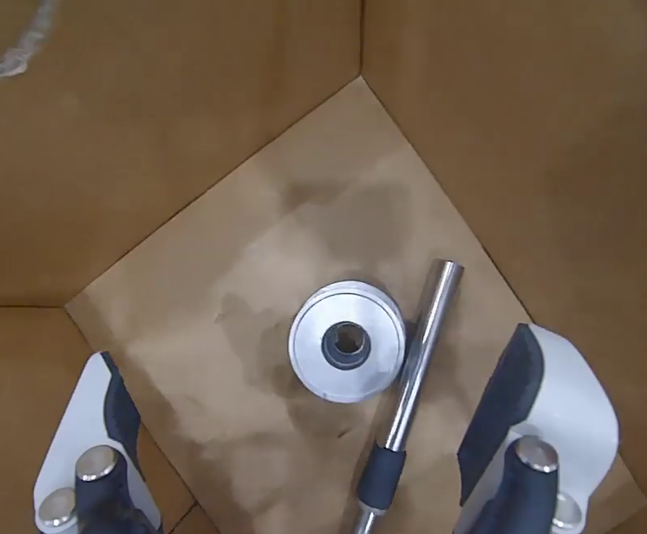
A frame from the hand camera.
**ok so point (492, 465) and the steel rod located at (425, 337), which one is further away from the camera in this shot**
the steel rod located at (425, 337)

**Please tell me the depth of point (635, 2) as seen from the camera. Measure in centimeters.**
8 cm

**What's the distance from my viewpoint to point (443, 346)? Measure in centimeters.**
21 cm

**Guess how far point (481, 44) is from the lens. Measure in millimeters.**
126 mm

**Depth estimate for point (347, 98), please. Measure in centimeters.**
23 cm

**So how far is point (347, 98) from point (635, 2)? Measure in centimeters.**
16 cm

